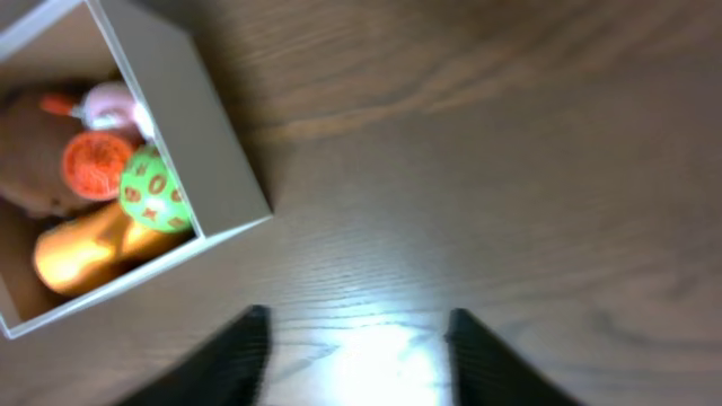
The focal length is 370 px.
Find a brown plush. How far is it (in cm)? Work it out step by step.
Position in the image: (36, 131)
Opposite edges: (42, 84), (46, 215)
Span in the image = √((46 - 42)² + (215 - 84)²) = 131 px
Physical span ≈ 11.0 cm
Distance = focal length · physical span / span in the image = 370 · 11.0 / 131 = 31.1 cm
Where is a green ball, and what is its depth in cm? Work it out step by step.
Position in the image: (151, 197)
Opposite edges: (129, 161), (172, 232)
Span in the image = √((172 - 129)² + (232 - 161)²) = 83 px
Physical span ≈ 5.9 cm
Distance = focal length · physical span / span in the image = 370 · 5.9 / 83 = 26.3 cm
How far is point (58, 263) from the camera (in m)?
0.29
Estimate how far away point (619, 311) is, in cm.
27.7
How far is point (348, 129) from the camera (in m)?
0.31
